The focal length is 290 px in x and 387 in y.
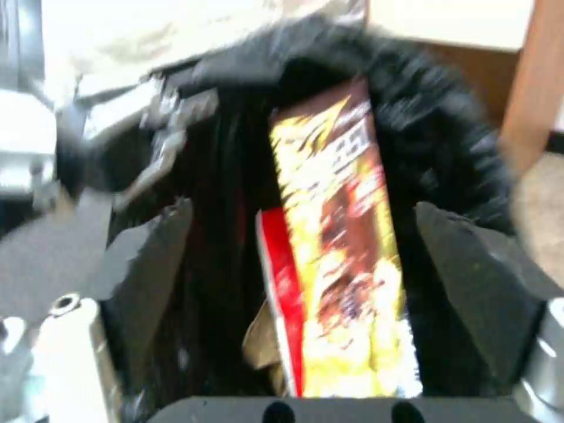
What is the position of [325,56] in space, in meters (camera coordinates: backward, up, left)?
(-0.207, 0.085, -0.032)

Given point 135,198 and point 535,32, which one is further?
point 535,32

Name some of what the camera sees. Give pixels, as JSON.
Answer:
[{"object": "snack wrapper", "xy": [341, 264]}]

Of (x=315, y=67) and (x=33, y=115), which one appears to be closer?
(x=33, y=115)

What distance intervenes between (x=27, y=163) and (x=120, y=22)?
0.459m

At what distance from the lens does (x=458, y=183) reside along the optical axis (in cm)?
19.2

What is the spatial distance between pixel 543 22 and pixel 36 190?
2.502 ft

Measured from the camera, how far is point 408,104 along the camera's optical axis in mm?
201

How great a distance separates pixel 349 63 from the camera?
8.25 inches

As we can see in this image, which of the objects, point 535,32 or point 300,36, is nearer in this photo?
point 300,36

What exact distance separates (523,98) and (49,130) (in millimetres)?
773

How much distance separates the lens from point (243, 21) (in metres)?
0.641

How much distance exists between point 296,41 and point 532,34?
57.7 centimetres

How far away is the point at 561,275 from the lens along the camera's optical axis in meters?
0.535

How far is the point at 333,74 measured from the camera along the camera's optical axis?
21.3 cm

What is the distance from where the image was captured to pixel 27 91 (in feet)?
0.512

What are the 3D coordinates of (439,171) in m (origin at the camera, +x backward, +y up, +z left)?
(-0.203, 0.022, -0.113)

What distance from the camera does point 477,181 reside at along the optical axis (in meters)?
0.179
